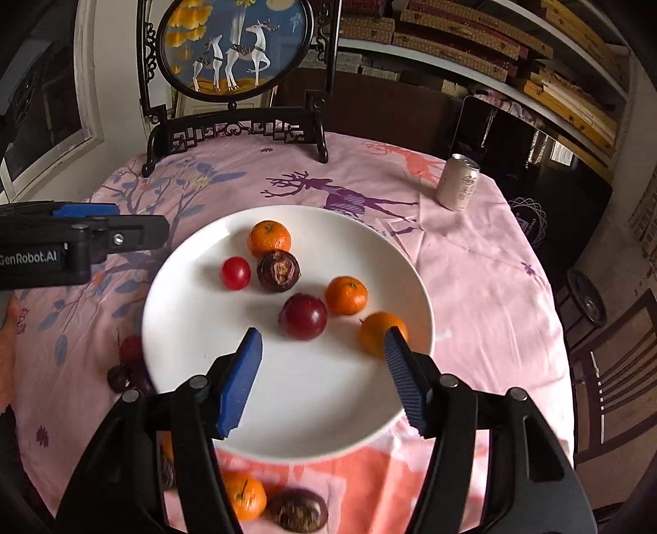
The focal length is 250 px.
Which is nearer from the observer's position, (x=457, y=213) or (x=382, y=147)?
(x=457, y=213)

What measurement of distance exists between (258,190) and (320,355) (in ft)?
0.857

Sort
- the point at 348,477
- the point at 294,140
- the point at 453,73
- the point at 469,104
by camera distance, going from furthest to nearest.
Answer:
the point at 453,73 → the point at 469,104 → the point at 294,140 → the point at 348,477

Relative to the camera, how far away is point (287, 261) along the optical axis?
9.10 inches

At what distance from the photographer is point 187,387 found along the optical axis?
0.069 metres

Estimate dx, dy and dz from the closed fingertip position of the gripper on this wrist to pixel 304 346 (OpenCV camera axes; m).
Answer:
(-0.019, 0.029, 0.076)

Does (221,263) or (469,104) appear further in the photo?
(469,104)

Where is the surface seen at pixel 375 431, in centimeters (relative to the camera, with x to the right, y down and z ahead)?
(3.3, 10.7, 13.8)

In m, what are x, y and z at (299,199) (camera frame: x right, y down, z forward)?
(-0.036, -0.098, 0.348)

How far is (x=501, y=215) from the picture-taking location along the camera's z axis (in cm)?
39.9

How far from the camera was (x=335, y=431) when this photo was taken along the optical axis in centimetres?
14.9

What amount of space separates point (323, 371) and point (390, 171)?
1.327 ft

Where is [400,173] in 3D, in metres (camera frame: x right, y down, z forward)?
(0.148, -0.186, 0.458)

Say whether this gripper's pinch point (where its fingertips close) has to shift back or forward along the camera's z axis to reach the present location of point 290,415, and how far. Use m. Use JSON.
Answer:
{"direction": "forward", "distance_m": 0.036}

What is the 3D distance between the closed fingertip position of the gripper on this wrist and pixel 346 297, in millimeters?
83

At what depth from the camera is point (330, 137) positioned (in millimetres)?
557

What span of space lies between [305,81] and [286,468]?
1.289 meters

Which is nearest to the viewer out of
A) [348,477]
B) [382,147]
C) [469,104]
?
[348,477]

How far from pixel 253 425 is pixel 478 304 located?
10.32 inches

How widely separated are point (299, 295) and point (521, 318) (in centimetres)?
27.1

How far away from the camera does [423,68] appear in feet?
2.751

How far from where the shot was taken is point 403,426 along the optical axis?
16.6 centimetres

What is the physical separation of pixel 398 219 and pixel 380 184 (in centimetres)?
10.6

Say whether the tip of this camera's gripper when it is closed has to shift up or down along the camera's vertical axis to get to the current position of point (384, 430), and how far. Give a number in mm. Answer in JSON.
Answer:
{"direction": "down", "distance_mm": 70}

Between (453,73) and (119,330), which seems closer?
(119,330)

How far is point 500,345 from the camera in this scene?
217 millimetres

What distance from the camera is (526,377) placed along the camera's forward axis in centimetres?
18.6
